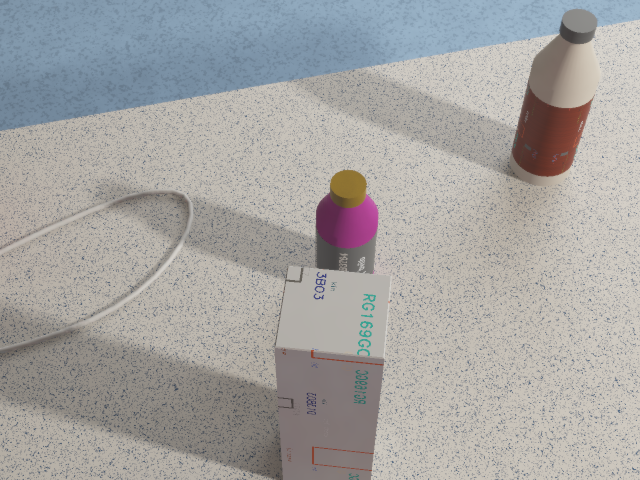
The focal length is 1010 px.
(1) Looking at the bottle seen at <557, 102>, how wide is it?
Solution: 60 mm
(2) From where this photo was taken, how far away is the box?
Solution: 656 mm
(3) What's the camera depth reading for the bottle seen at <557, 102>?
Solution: 901 mm
